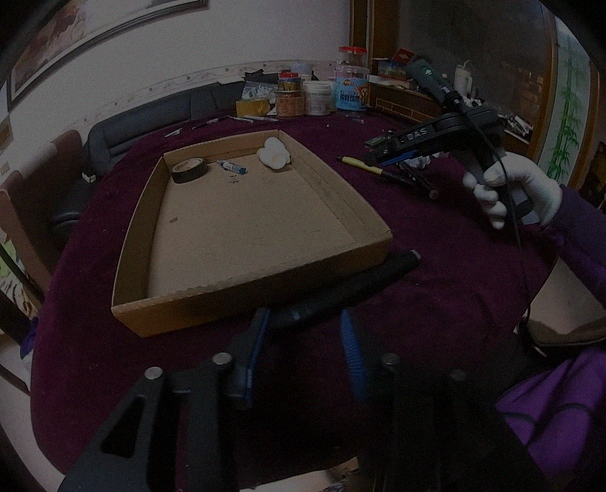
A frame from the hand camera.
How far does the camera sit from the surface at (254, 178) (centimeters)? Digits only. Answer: 28.9
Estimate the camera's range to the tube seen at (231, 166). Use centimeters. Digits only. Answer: 30.1
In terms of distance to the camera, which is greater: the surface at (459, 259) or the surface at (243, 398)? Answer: surface at (459, 259)
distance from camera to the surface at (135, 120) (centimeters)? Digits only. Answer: 101.0
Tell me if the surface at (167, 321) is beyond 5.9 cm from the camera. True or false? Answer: true
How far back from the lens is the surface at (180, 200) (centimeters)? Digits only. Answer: 25.6
